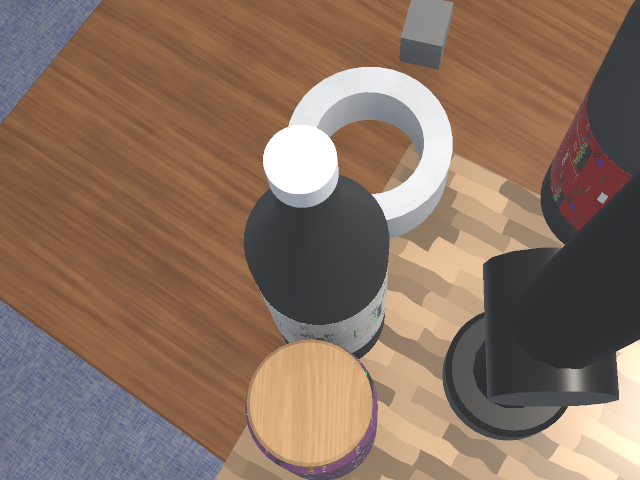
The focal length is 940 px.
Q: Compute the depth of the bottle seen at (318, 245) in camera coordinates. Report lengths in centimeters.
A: ~43.9 centimeters
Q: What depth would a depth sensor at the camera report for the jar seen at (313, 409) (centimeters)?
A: ~51.8 centimeters
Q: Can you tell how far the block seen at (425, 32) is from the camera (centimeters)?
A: ~68.7 centimeters
